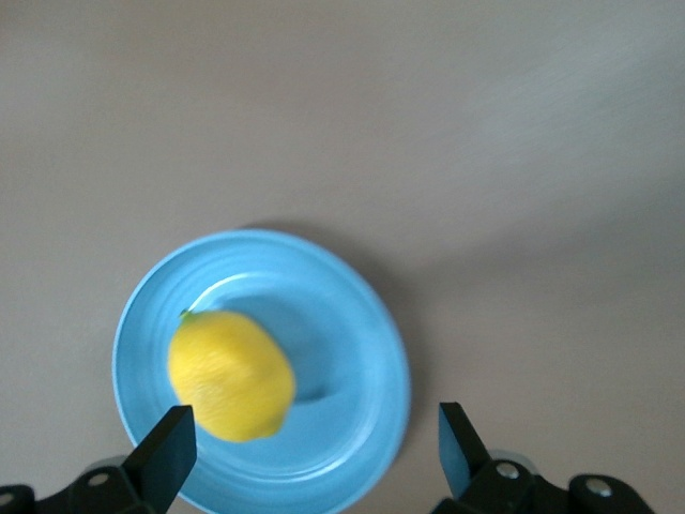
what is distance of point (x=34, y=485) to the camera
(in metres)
Roughly 0.332 metres.
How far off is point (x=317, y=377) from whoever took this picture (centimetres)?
I'd say 26.9 centimetres.
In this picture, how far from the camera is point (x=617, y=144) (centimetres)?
It's roughly 23.1 centimetres from the lens.
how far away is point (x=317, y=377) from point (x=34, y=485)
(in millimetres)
Roughly 263 millimetres.
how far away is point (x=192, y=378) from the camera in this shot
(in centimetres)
The camera is 23.0 centimetres from point (x=192, y=378).
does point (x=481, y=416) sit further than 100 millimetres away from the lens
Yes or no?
yes
